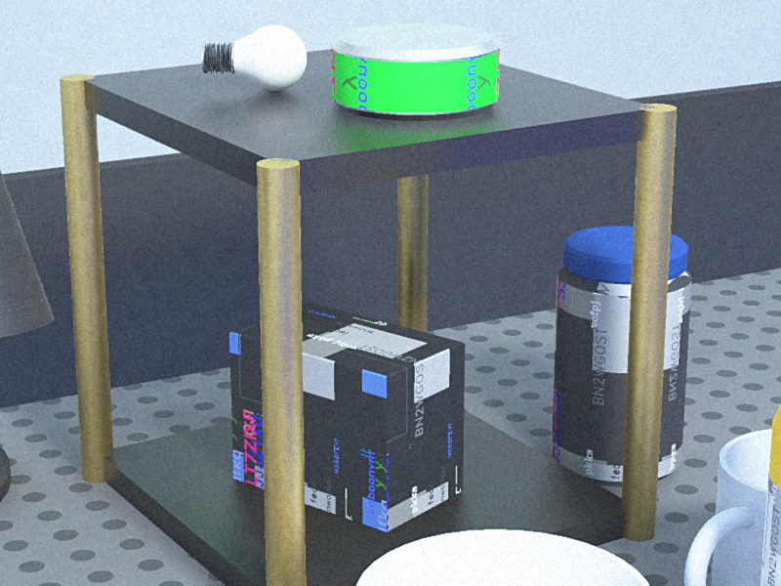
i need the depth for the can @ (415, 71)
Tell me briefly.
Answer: About 873 millimetres.
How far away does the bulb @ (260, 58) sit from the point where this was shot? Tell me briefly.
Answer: It's roughly 934 millimetres from the lens.
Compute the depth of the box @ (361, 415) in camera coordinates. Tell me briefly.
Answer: 944 millimetres.
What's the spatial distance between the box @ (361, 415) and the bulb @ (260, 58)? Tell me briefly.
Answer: About 193 millimetres apart.
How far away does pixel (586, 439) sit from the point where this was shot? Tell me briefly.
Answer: About 1040 millimetres.
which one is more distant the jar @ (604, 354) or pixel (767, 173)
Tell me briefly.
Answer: My answer is pixel (767, 173).
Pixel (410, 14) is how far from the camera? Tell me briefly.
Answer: About 3795 millimetres.
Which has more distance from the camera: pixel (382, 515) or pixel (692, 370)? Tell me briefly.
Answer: The more distant is pixel (692, 370).
